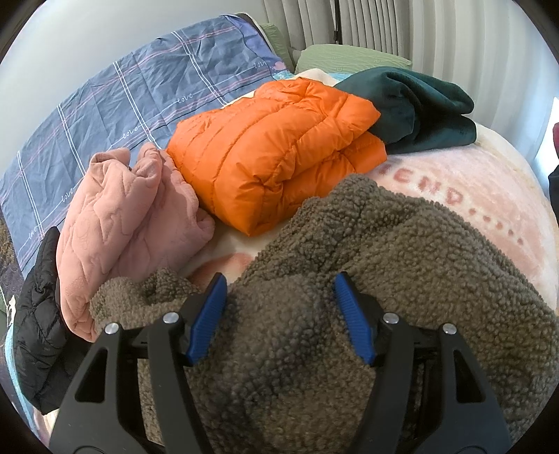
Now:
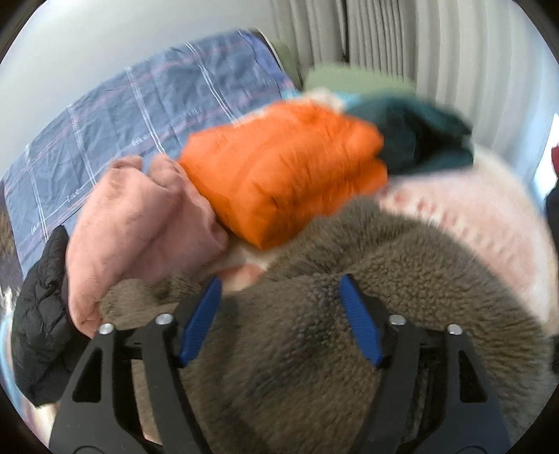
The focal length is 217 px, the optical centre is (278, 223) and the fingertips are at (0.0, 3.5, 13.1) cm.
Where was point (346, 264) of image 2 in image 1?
[340, 257]
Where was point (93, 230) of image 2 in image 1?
[78, 229]
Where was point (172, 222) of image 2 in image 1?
[155, 213]
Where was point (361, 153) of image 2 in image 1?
[355, 127]
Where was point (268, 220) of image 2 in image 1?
[256, 204]
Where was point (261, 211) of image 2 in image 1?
[248, 195]
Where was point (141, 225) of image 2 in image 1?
[122, 219]
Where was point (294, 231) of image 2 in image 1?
[285, 215]
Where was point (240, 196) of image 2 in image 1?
[225, 181]
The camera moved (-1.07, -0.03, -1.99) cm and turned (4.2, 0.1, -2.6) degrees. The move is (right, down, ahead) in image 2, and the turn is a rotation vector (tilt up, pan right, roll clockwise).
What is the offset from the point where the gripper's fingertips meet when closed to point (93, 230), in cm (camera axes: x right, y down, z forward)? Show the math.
Match in image 1: (78, 229)
Lens distortion: too large to triangulate
Depth ≈ 18.3 cm
Right of the camera ≈ -21.4 cm
Down from the camera ≈ 0.8 cm
Offset = (right, down, depth) - fingertips = (-21.4, 0.8, 18.3) - (0.0, 3.5, 13.1) = (-21.4, -2.7, 5.2) cm
Would closing now pinch that exact spot? no
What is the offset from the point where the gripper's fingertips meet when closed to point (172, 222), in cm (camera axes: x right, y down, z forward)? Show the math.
Match in image 1: (155, 213)
Lens distortion: too large to triangulate
Depth ≈ 21.9 cm
Right of the camera ≈ -11.7 cm
Down from the camera ≈ -0.1 cm
Offset = (right, down, depth) - fingertips = (-11.7, -0.1, 21.9) - (0.0, 3.5, 13.1) = (-11.7, -3.6, 8.8) cm
Would closing now pinch that exact spot? no
